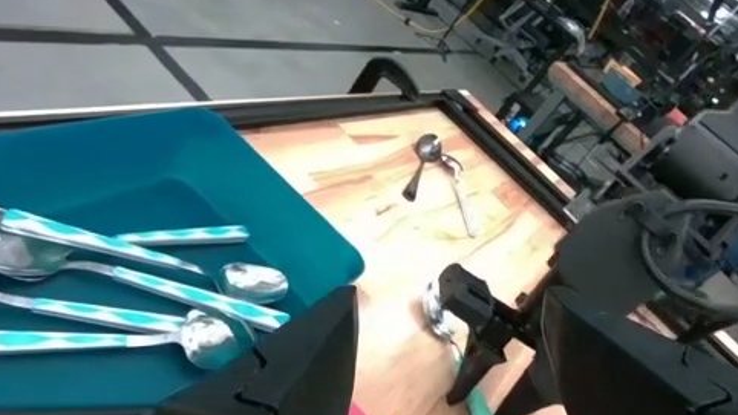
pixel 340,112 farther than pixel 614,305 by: 0.37 m
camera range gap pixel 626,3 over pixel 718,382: 4.17 m
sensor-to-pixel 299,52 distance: 2.87 m
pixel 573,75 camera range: 2.06 m
